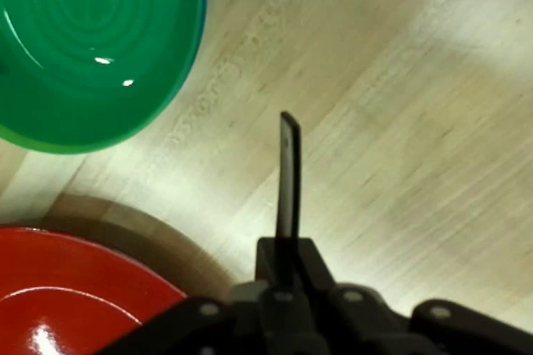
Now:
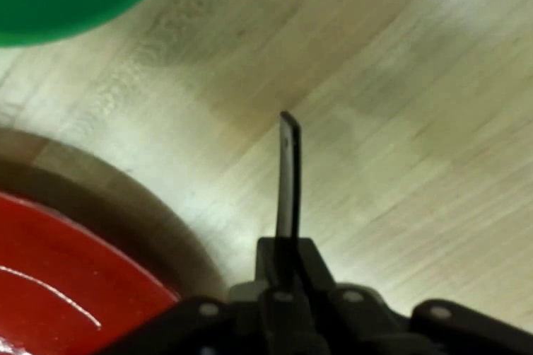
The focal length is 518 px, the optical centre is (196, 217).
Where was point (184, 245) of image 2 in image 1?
[210, 271]
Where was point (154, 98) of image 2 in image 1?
[179, 170]
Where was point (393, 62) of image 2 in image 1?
[338, 134]
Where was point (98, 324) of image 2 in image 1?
hidden
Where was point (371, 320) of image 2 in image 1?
on the gripper
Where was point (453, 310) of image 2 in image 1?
on the gripper
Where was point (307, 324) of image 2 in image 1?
on the gripper
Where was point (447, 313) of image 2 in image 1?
on the gripper
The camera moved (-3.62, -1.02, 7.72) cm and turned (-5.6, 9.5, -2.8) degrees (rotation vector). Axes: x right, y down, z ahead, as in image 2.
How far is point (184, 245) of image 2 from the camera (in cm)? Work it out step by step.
In image 1: (210, 271)
Lens distortion: small
Corrected for the turn = (210, 271) rotated by (5.6, -9.5, 2.8) degrees = (122, 219)
Disparity in x = 122 - 184 = -62 px
Pixels from centre = 122 - 196 = -74 px
Depth = (focal length * move right - pixels from centre * move ahead) / disparity = (518 * (-3.62) - (-74) * 7.72) / (-62) = (-1875.16 - (-571.28)) / (-62) = -1303.88 / (-62) = 21.0 cm
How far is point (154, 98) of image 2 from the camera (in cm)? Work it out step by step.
In image 1: (179, 170)
Lens distortion: small
Corrected for the turn = (179, 170) rotated by (5.6, -9.5, 2.8) degrees = (95, 114)
Disparity in x = 95 - 154 = -59 px
Pixels from centre = 95 - 196 = -101 px
Depth = (focal length * move right - pixels from centre * move ahead) / disparity = (518 * (-3.62) - (-101) * 7.72) / (-59) = (-1875.16 - (-779.72)) / (-59) = -1095.44 / (-59) = 18.6 cm
